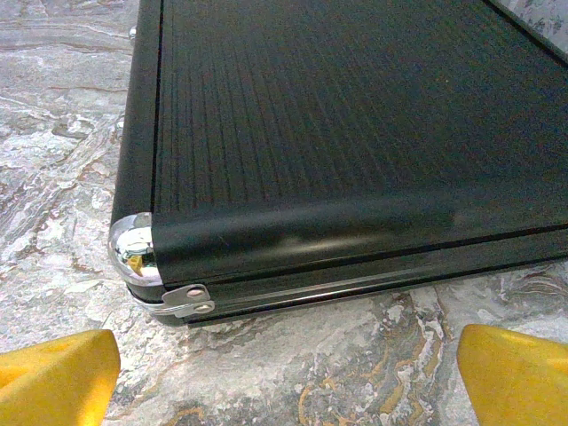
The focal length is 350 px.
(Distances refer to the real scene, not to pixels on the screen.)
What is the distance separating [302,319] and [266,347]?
0.063 feet

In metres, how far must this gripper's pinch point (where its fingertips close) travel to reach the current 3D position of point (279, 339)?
0.057

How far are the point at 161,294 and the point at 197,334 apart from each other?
0.052 m

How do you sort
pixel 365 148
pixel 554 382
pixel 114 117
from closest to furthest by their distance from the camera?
1. pixel 554 382
2. pixel 365 148
3. pixel 114 117

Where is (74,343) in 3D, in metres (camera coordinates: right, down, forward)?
(-0.050, 0.031, 0.081)

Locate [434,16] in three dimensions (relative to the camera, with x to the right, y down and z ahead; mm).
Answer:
(80, -105, 183)

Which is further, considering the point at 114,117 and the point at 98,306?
the point at 114,117

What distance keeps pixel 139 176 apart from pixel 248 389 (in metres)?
0.091

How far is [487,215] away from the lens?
11.4 centimetres

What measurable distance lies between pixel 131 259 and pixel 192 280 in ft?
0.058

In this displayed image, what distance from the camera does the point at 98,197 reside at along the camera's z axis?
190 mm

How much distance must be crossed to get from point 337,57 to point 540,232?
4.25 inches

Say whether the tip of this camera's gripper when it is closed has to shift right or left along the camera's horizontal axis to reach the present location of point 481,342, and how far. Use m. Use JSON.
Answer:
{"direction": "right", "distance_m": 0.047}

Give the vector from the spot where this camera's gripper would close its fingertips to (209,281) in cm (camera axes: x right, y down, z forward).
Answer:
(-2.4, -1.5, 1.1)

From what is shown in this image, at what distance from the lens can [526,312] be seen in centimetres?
15.6

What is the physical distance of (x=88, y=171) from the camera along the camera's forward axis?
0.201 m

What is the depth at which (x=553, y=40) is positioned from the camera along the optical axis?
328 millimetres

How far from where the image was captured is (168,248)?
9.4 centimetres

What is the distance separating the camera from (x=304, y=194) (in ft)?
0.351

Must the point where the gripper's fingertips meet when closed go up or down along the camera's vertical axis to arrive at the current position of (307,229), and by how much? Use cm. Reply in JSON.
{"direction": "up", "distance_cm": 3.1}

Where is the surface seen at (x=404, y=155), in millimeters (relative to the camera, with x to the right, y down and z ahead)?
(41, -20, 120)

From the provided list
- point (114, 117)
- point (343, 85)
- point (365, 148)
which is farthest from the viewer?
point (114, 117)

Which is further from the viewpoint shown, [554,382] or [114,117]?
[114,117]

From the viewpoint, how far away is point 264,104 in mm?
131

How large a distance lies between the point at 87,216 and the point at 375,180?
0.152 m

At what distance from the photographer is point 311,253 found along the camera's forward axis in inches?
4.14

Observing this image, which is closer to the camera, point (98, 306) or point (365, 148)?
point (365, 148)
